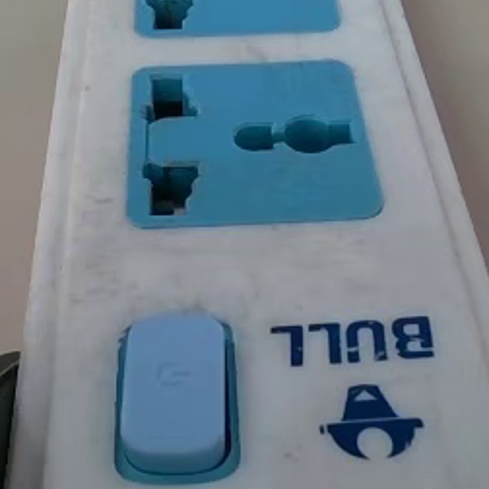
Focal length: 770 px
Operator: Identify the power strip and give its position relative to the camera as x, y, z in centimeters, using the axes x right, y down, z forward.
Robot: (0.8, 1.4, 7.7)
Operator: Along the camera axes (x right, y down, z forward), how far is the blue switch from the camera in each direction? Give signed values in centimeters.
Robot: (-0.2, 0.5, 8.0)
